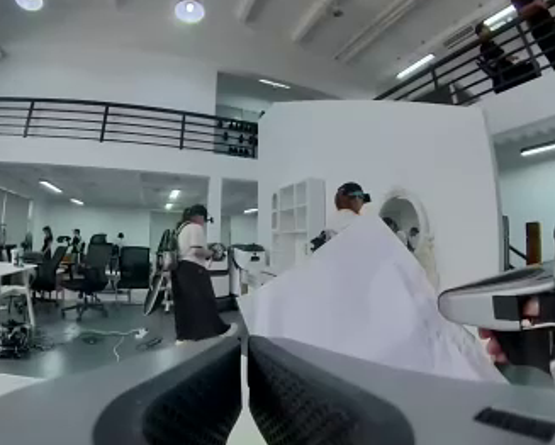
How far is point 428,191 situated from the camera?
7.472 ft

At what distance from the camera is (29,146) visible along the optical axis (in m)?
3.632

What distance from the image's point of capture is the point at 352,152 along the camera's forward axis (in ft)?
10.390

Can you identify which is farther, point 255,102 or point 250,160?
point 255,102

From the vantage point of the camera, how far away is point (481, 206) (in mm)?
1842

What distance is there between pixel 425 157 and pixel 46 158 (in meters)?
6.159

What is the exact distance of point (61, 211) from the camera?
697.7cm

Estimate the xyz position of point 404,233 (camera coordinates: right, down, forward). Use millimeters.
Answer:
(1259, 114, 2454)

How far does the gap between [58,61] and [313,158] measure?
605.3 centimetres

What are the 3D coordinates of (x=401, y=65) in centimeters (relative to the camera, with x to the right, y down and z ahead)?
(419.7, -509.0, 736.6)

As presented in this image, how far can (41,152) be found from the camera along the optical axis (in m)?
3.757

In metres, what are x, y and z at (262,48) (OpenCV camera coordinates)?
(-0.322, -4.798, 6.241)

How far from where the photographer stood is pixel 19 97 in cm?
355.9

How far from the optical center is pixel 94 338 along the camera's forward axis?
2471 mm

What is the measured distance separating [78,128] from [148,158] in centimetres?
171.6

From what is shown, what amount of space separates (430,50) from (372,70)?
2020mm

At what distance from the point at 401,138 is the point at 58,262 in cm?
514.0

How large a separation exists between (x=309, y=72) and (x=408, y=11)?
3165mm

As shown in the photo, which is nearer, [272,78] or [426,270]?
[426,270]

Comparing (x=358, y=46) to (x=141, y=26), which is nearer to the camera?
(x=141, y=26)

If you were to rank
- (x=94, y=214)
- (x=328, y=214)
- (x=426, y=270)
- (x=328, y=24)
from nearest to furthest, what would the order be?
(x=426, y=270)
(x=328, y=214)
(x=328, y=24)
(x=94, y=214)

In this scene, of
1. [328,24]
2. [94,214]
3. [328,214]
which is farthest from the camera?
[94,214]

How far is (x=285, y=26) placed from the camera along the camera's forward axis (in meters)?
6.170
